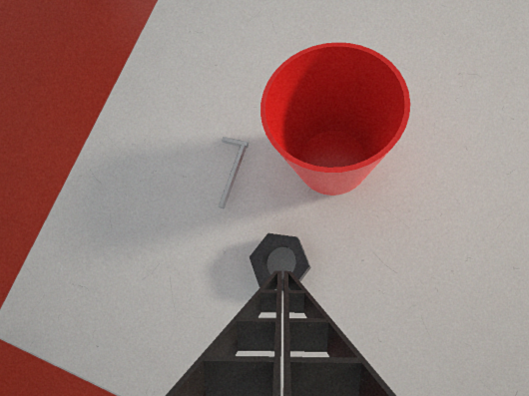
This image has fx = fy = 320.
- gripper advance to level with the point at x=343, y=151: 13 cm
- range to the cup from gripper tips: 15 cm
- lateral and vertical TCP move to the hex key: left by 4 cm; up by 2 cm
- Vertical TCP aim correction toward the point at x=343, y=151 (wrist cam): up
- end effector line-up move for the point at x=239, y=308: left by 3 cm; down by 8 cm
